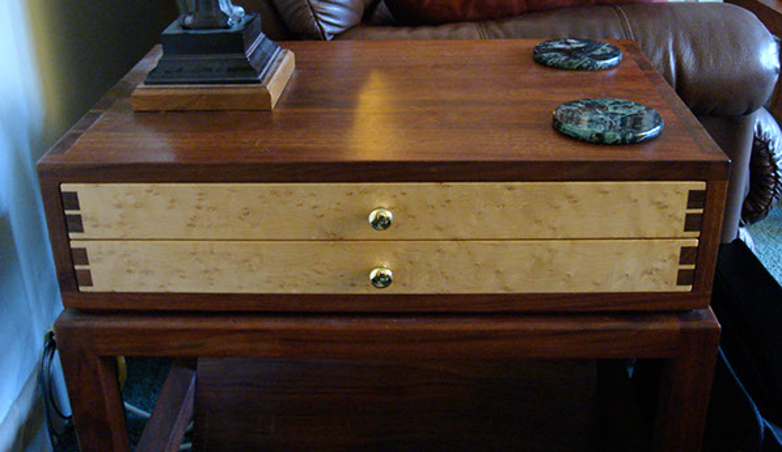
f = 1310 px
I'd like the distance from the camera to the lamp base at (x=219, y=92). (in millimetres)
1160 mm

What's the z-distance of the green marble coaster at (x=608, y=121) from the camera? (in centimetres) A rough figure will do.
109 cm

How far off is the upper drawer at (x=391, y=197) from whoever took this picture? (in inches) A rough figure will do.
42 in

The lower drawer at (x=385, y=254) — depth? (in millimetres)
1088 mm

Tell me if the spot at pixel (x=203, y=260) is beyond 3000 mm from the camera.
No

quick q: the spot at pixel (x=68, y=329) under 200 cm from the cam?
Yes

